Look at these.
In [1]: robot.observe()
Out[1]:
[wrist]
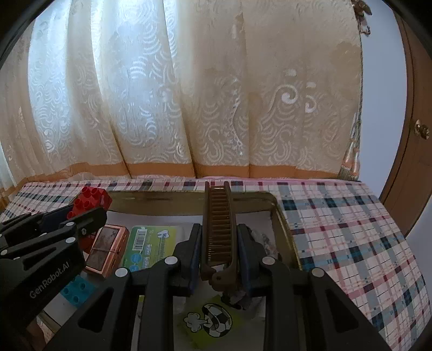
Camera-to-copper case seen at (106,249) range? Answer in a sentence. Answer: From the lens, the copper case seen at (106,249) is about 14.9 cm away.
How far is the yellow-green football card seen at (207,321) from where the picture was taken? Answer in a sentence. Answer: The yellow-green football card seen at (207,321) sits 8.9 cm from the camera.
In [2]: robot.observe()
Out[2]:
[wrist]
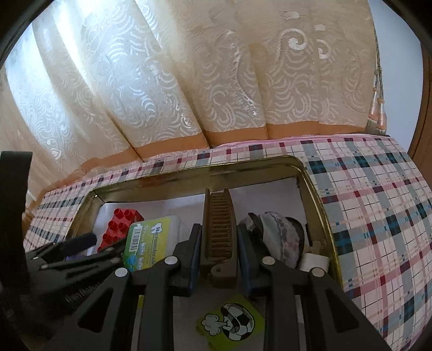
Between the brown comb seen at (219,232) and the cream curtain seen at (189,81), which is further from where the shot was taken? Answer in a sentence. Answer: In terms of distance to the camera, between the cream curtain seen at (189,81) and the brown comb seen at (219,232) the larger belongs to the cream curtain.
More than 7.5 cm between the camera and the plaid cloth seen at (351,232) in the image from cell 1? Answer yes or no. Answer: Yes.
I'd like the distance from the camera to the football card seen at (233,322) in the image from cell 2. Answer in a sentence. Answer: The image puts the football card seen at (233,322) in the image from cell 2 at a depth of 7.8 cm.
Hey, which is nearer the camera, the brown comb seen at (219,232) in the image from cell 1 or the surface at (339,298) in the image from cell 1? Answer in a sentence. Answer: Out of the brown comb seen at (219,232) in the image from cell 1 and the surface at (339,298) in the image from cell 1, closest to the camera is the surface at (339,298) in the image from cell 1.
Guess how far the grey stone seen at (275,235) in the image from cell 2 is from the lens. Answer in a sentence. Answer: Along the camera's viewing axis, the grey stone seen at (275,235) in the image from cell 2 is 9.7 cm out.
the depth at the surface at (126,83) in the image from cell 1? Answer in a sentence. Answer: Seen from the camera, the surface at (126,83) in the image from cell 1 lies at a depth of 19.9 cm.
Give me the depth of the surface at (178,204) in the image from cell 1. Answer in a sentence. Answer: The camera is separated from the surface at (178,204) in the image from cell 1 by 20.5 cm.
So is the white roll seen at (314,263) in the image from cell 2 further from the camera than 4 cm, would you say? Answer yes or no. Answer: Yes.
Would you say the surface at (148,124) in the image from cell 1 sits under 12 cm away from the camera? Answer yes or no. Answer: No.
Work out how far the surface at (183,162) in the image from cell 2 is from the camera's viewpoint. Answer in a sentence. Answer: The image puts the surface at (183,162) in the image from cell 2 at a depth of 27.0 cm.
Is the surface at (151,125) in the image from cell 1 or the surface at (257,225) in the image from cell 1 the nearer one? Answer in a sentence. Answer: Of the surface at (151,125) in the image from cell 1 and the surface at (257,225) in the image from cell 1, the one in front from the camera's view is the surface at (257,225) in the image from cell 1.
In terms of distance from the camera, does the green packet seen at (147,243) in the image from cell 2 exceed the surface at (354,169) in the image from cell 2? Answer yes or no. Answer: No.
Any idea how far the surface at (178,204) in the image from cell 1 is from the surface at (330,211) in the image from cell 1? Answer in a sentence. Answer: From the surface at (178,204) in the image from cell 1 to the surface at (330,211) in the image from cell 1 it is 23.5 cm.
